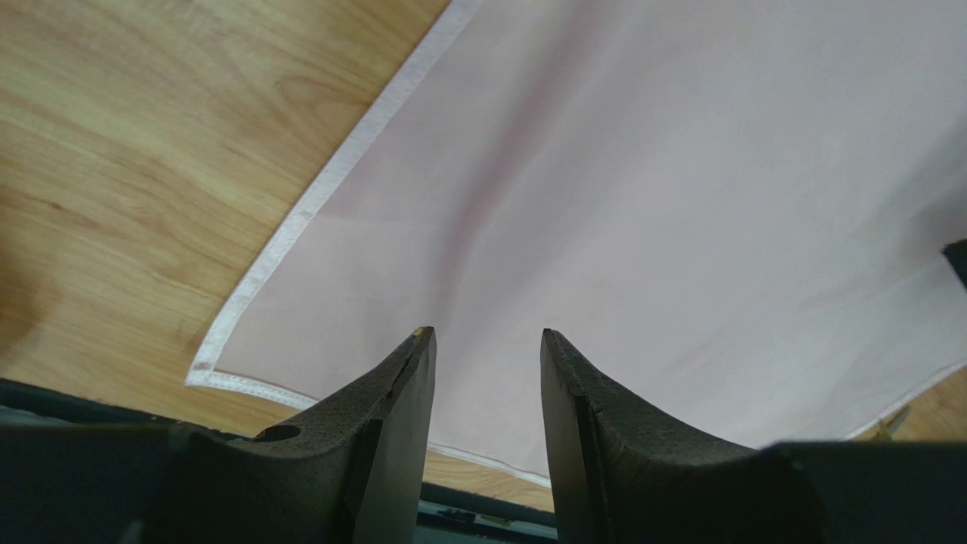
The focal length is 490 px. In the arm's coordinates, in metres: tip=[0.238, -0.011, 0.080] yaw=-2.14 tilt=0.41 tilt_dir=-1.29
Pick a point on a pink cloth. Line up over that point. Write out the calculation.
Pink cloth: at (656, 178)
Going straight down, the gripper lands at: (442, 230)
Offset right in the picture ≈ 0.099 m
Offset up in the picture ≈ 0.015 m
Picture right, in the arm's axes = (cos(yaw), sin(yaw)) = (cos(-2.14), sin(-2.14)) = (-0.539, -0.842)
Picture up, in the arm's axes = (-sin(yaw), cos(yaw)) = (0.842, -0.539)
Move = offset right × picture right + offset up × picture up = 0.099 × (-0.539, -0.842) + 0.015 × (0.842, -0.539) = (-0.041, -0.091) m
Target = tip + move = (0.238, -0.011) + (-0.041, -0.091) = (0.197, -0.102) m
Distance to move = √((-0.041)² + (-0.091)²) = 0.100 m
Lined up already (within 0.02 m)? 0.100 ≥ 0.02, so no
